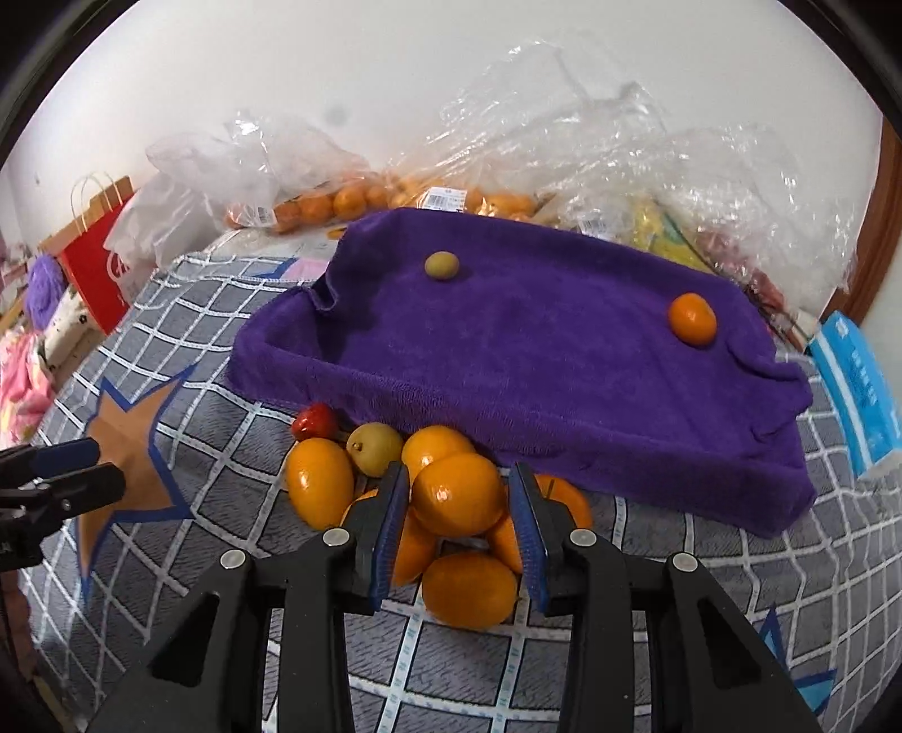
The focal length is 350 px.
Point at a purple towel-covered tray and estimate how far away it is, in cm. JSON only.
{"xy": [508, 367], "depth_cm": 20.7}
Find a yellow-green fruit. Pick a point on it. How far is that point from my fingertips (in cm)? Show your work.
Where the fingertips would meet: at (459, 479), depth ≈ 12.9 cm
Yellow-green fruit: at (375, 449), depth ≈ 15.0 cm
Ahead = object depth - fingertip depth = 15.0 - 12.9 = 2.1 cm
Right of the fingertips ≈ -3.7 cm
Down from the fingertips ≈ -0.7 cm
Straight-line distance = √(ahead² + right² + down²) = √(2.1² + (-3.7)² + (-0.7)²) = 4.3 cm
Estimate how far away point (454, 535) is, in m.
0.113
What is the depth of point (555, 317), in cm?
24.1
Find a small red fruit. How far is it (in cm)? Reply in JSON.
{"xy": [313, 422], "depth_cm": 16.0}
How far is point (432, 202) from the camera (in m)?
0.332
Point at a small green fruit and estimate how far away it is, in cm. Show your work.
Pixel: (441, 265)
Edge pixels: (424, 266), (459, 266)
Size in the image = 459 - 424 = 35 px
True size ≈ 2.7 cm
Distance = focal length · true size / size in the image = 350 · 2.7 / 35 = 27.0 cm
